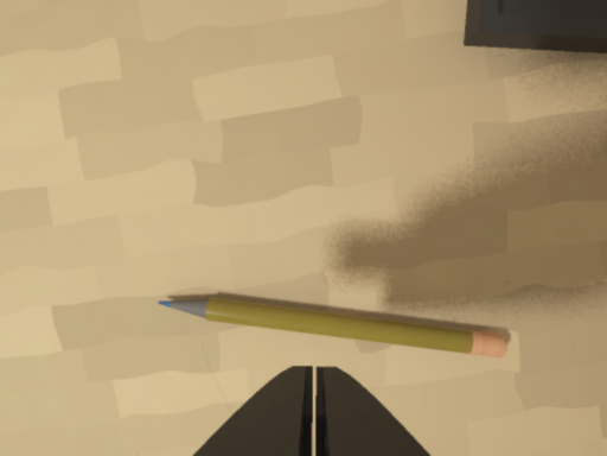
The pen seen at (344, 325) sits 13.1 cm from the camera.
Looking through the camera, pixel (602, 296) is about 13.8 cm away.
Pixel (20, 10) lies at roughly 13.2 cm from the camera.
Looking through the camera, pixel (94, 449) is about 14.5 cm away.
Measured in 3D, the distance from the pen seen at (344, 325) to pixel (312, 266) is 2.4 cm.
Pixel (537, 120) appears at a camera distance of 13.3 cm.
